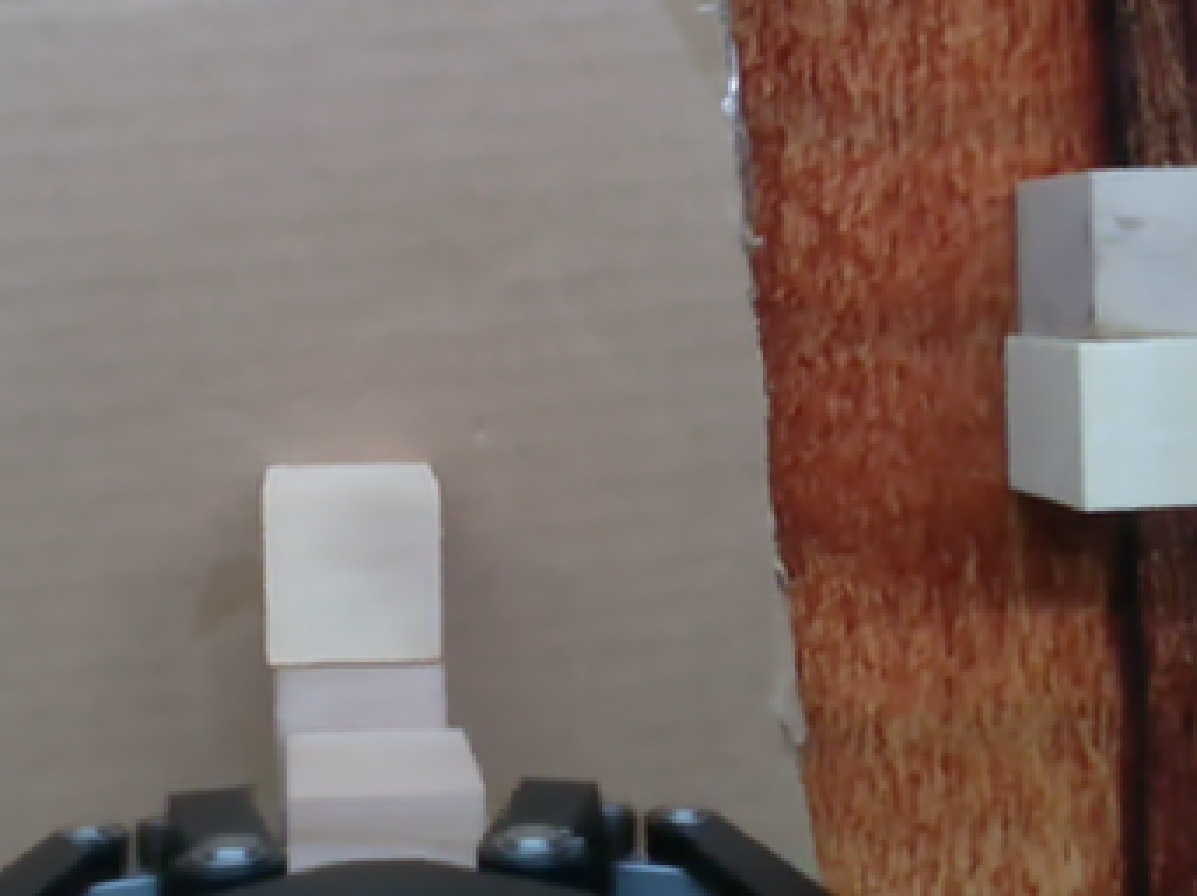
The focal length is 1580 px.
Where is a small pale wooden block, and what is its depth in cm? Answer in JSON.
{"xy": [348, 512], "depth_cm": 26.2}
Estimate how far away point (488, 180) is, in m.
0.293
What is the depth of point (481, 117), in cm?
29.2
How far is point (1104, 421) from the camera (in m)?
0.279
